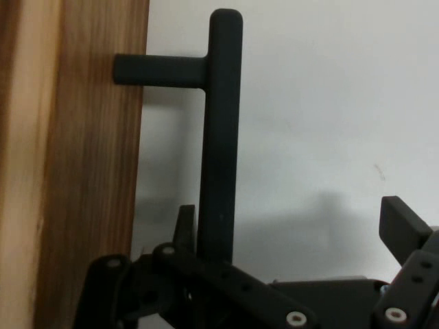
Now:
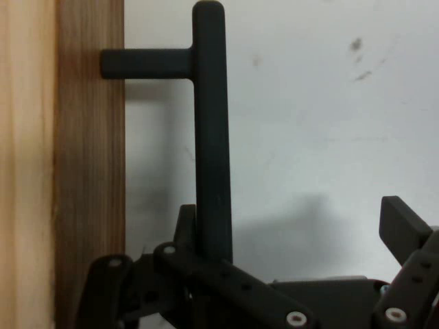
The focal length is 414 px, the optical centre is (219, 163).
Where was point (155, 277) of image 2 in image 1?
moved
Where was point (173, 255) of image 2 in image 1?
on the gripper
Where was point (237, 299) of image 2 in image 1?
on the gripper
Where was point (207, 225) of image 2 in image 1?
moved
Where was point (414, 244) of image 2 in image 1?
on the gripper
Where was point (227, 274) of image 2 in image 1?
on the gripper
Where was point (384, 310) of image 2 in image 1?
on the gripper
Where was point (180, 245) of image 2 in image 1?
on the gripper
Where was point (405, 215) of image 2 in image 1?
on the gripper
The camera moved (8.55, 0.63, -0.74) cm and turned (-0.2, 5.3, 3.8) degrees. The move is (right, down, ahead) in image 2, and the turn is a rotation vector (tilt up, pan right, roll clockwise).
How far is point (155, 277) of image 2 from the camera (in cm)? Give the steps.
Same point in image 1: it moved, so can't triangulate
Depth ≈ 13.1 cm
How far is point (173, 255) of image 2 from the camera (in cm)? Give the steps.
Same point in image 1: it moves with the camera, so can't triangulate
Depth ≈ 12.8 cm
